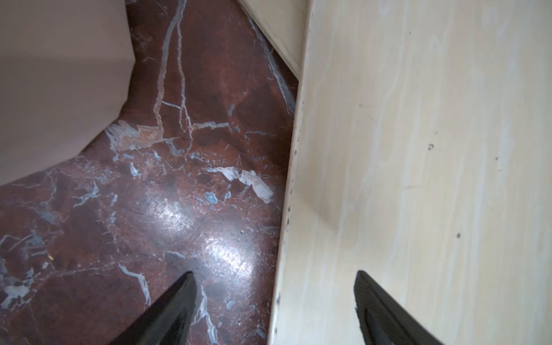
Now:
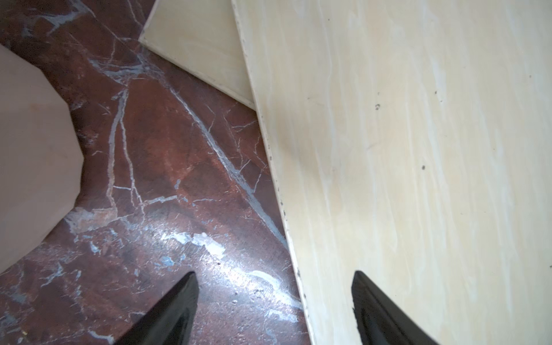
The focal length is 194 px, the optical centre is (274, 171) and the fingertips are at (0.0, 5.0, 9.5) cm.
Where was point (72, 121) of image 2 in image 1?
[127, 16]
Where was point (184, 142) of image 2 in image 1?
[244, 62]
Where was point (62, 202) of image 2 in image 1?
[108, 107]
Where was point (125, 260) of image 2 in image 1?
[166, 189]
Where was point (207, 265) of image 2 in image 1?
[252, 209]
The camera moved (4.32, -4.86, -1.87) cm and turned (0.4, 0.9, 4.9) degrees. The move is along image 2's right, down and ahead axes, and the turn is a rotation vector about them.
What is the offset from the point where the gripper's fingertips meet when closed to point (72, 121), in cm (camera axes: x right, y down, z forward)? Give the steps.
Match in image 1: (127, 16)
Lens distortion: small
With the camera's turn undone = (127, 16) rotated by (-0.4, -0.9, -4.9) degrees = (110, 30)
Parallax in y = 30 - 121 = -91 px
Pixels from centre = 30 - 171 = -141 px
Depth = (focal length * move down - pixels from centre * move ahead) / parallax = (194 * (-4.86) - (-141) * (-1.87)) / (-91) = (-942.84 - 263.67) / (-91) = -1206.51 / (-91) = 13.3 cm
Right of the camera = (x - centre x) * depth / focal length = (72 - 274) * 13.3 / 194 = -13.8 cm
Down from the camera = (y - centre y) * depth / focal length = (121 - 171) * 13.3 / 194 = -3.4 cm
From the fingertips = (right, down, depth) - fingertips = (-13.8, -3.4, 13.3) - (0.0, 5.0, 9.5) = (-13.8, -8.4, 3.8) cm
Would closing now pinch that exact spot? no
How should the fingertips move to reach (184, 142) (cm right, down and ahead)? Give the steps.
Match in image 1: (244, 62)
Lens distortion: small
With the camera's turn undone = (244, 62) rotated by (-0.4, -0.9, -4.9) degrees = (232, 67)
Parallax in y = 67 - 142 = -75 px
Pixels from centre = 67 - 171 = -104 px
Depth = (focal length * move down - pixels from centre * move ahead) / parallax = (194 * (-4.86) - (-104) * (-1.87)) / (-75) = (-942.84 - 194.48) / (-75) = -1137.32 / (-75) = 15.2 cm
Right of the camera ~ -7.0 cm
Down from the camera ~ -2.1 cm
From the fingertips = (right, down, depth) - fingertips = (-7.0, -2.1, 15.2) - (0.0, 5.0, 9.5) = (-7.0, -7.1, 5.7) cm
Would closing now pinch that exact spot? no
